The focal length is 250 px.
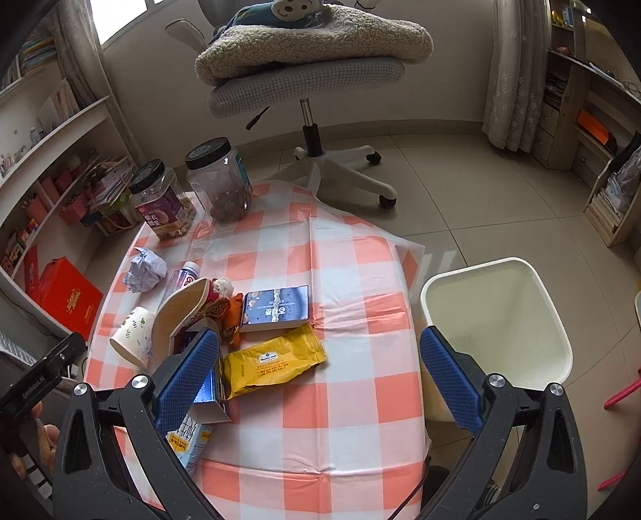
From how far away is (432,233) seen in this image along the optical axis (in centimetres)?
71.3

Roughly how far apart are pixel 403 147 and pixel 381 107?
10.02 inches

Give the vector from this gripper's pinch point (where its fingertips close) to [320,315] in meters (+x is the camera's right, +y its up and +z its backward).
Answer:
(-0.001, -0.035, -0.191)

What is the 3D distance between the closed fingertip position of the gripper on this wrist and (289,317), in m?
0.18

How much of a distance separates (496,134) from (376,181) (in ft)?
2.72

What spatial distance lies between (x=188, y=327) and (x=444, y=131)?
1.47 metres

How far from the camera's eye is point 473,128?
1080 mm

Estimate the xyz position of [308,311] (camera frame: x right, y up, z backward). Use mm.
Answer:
(-15, -63, -308)

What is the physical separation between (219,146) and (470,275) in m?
0.47

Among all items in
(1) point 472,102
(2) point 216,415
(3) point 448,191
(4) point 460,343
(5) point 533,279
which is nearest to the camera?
(2) point 216,415

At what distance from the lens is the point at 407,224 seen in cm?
75.0

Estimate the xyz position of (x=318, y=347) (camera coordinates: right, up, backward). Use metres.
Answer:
(-0.003, -0.104, -0.288)

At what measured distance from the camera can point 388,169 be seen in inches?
37.85

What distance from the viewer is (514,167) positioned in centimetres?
88.9

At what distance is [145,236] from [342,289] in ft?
1.74

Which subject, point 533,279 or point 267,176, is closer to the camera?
point 533,279

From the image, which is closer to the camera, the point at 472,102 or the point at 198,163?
the point at 198,163

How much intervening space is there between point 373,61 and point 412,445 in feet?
2.16

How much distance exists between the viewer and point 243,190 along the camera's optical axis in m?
0.47

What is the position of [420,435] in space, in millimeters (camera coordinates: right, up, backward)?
(109, -192, -205)

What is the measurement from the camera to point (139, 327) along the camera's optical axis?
289 millimetres

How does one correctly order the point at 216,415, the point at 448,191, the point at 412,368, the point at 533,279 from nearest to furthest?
1. the point at 216,415
2. the point at 412,368
3. the point at 533,279
4. the point at 448,191

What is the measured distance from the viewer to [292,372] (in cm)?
26.2

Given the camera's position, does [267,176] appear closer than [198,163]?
No

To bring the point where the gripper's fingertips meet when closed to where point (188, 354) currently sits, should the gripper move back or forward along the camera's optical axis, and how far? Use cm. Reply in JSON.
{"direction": "back", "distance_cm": 4.4}

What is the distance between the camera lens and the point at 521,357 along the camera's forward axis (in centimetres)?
31.5

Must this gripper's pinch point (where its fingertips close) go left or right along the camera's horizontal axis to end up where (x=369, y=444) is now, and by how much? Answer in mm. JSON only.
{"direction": "right", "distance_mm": 52}
